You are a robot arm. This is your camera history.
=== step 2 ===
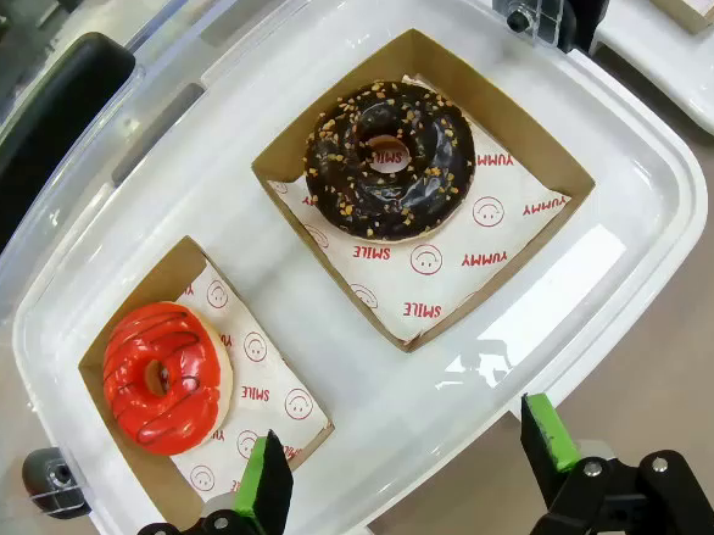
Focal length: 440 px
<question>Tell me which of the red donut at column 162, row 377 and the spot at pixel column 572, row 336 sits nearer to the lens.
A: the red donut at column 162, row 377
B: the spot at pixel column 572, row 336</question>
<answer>B</answer>
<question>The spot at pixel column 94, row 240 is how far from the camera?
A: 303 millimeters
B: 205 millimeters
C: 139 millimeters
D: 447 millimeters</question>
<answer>A</answer>
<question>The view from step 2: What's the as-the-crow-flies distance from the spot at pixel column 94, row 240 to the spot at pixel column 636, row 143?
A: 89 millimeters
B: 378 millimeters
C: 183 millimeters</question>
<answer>B</answer>
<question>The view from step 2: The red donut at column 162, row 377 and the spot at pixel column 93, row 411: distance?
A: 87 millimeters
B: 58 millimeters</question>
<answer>A</answer>
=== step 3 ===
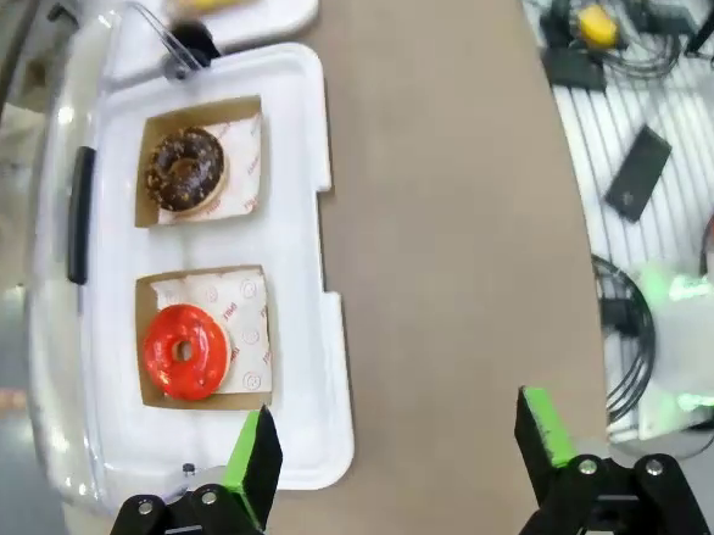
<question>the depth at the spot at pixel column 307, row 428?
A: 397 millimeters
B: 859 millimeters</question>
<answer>A</answer>
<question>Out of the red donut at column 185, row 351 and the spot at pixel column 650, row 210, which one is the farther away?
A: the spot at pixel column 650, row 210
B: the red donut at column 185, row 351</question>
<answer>A</answer>
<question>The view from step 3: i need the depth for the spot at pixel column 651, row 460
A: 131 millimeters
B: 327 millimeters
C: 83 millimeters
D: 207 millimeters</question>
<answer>C</answer>
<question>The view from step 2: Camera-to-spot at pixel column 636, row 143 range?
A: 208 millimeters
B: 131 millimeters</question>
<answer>A</answer>
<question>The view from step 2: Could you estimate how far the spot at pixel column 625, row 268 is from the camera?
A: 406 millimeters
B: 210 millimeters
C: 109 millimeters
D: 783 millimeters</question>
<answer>B</answer>
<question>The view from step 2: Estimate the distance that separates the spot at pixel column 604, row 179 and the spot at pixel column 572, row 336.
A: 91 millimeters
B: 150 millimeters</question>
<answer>A</answer>
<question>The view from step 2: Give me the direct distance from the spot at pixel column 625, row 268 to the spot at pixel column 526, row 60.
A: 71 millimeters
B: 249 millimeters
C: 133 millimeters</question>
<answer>C</answer>
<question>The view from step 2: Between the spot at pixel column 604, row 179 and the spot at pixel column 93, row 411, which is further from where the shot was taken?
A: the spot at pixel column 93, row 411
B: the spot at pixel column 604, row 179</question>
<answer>A</answer>
